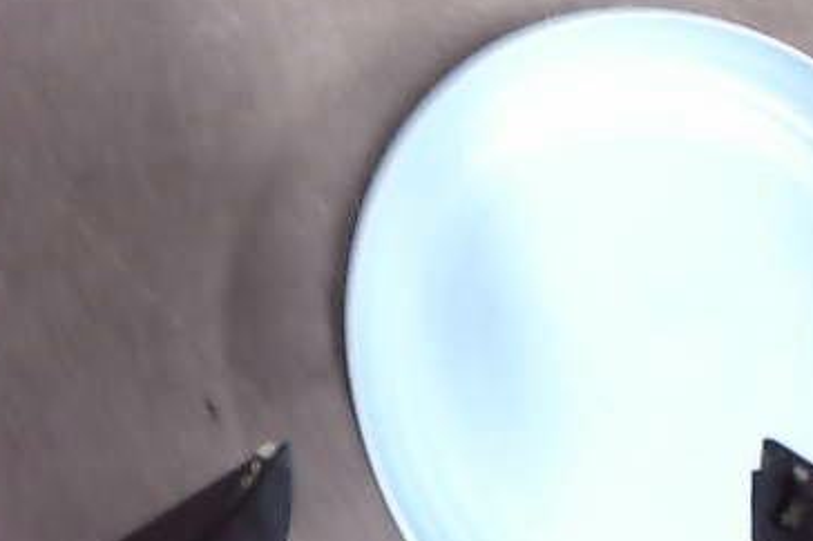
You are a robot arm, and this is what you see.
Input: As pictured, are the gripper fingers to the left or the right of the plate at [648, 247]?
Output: Left
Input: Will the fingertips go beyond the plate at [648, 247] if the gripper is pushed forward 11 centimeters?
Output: Nope
